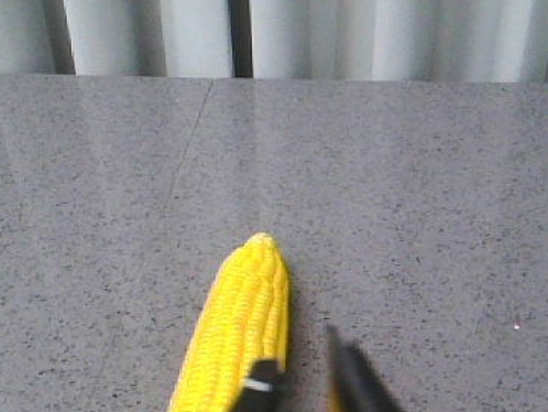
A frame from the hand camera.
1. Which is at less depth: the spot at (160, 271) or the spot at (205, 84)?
spot at (160, 271)
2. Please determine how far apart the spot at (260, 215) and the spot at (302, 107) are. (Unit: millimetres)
172
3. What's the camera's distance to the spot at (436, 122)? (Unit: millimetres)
637
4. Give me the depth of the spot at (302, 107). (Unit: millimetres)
664
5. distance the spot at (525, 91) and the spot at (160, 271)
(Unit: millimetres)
396
